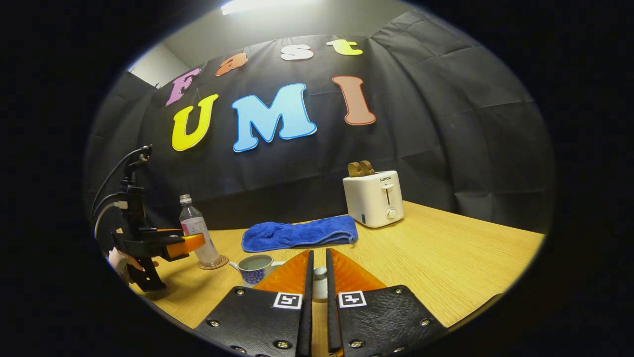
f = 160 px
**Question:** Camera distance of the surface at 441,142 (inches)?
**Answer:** The depth is 19.2 inches.

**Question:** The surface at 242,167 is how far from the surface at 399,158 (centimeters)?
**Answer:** Around 68.8 centimeters.

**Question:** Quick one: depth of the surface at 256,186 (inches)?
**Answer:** Roughly 24.4 inches from the viewpoint.

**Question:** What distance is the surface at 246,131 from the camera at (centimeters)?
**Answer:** Depth: 61.7 centimeters.

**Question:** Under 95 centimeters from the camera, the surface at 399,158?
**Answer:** yes

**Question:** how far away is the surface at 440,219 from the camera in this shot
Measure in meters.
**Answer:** About 0.314 meters from the camera.

